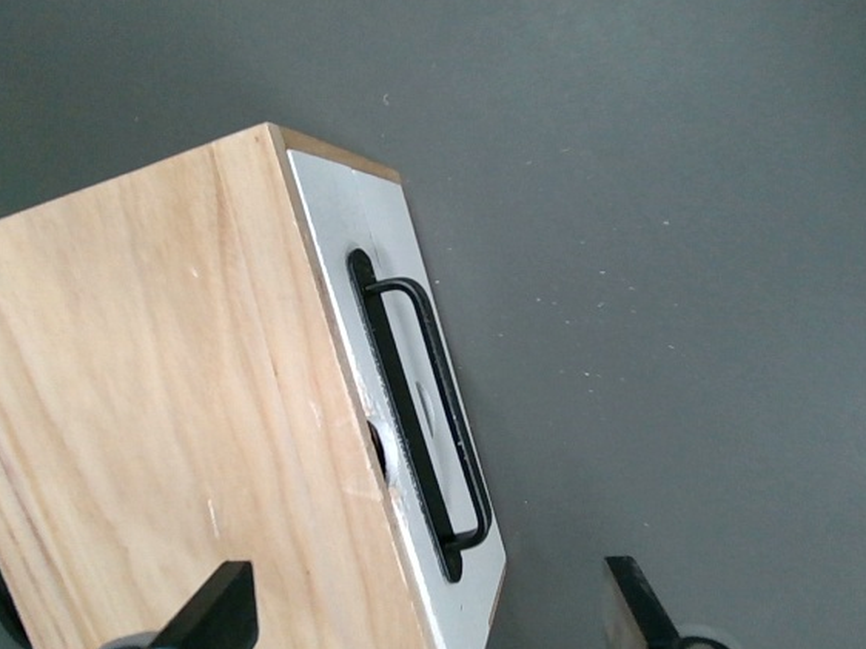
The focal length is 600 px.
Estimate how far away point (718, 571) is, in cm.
49.8
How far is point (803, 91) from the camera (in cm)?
41.6
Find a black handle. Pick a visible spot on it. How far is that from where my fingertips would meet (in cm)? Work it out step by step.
Where the fingertips would meet: pixel (431, 597), depth ~ 16.4 cm
Black handle: pixel (369, 289), depth ~ 33.1 cm
Forward = object depth - fingertip depth = 33.1 - 16.4 = 16.7 cm
Right of the fingertips ~ -4.5 cm
Down from the fingertips ~ -10.8 cm
Straight-line distance = sqrt(forward**2 + right**2 + down**2) = sqrt(16.7**2 + (-4.5)**2 + (-10.8)**2) = 20.4 cm
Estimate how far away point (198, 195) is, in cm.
29.2
